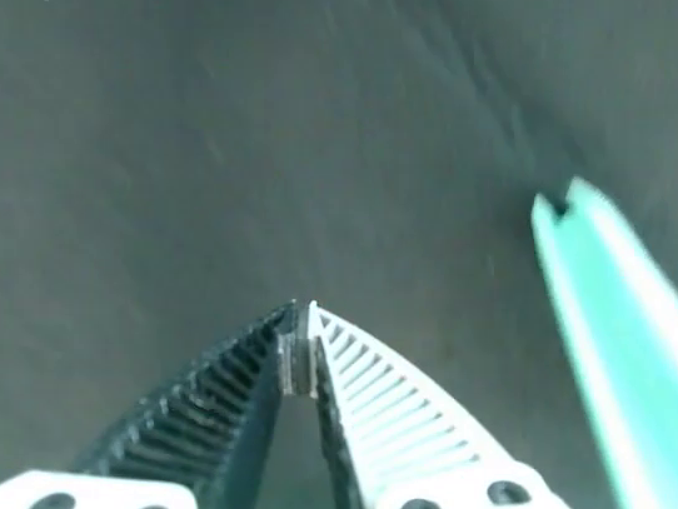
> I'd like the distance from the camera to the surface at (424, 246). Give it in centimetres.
25.5
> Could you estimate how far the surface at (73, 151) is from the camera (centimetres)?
23.5
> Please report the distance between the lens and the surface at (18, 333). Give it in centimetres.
25.2
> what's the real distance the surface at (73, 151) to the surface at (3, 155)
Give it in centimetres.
2.8
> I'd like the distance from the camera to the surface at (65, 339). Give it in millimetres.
254
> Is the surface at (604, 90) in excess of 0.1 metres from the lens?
Yes
